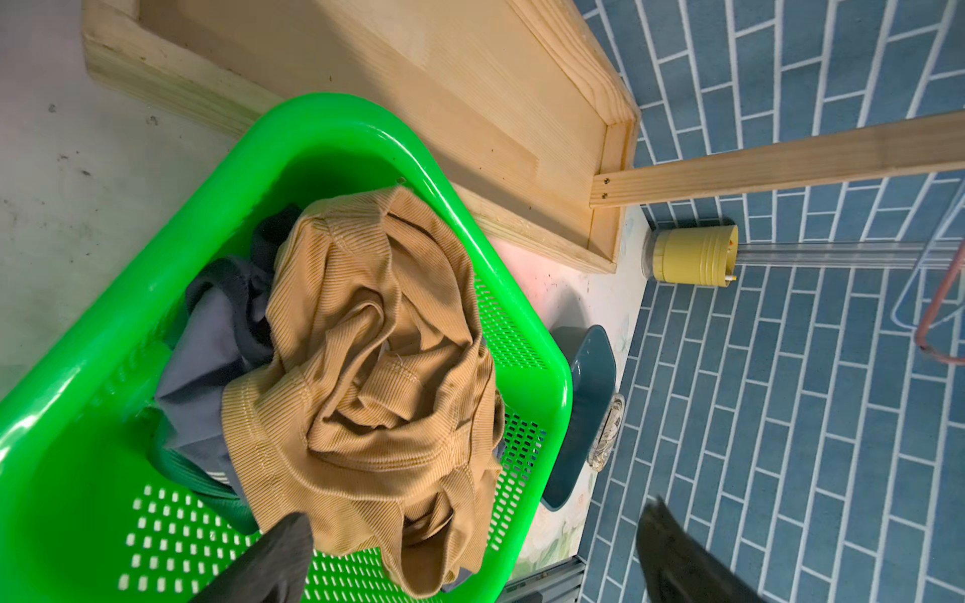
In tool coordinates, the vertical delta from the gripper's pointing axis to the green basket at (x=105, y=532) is 3 inches down.
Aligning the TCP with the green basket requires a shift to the left.
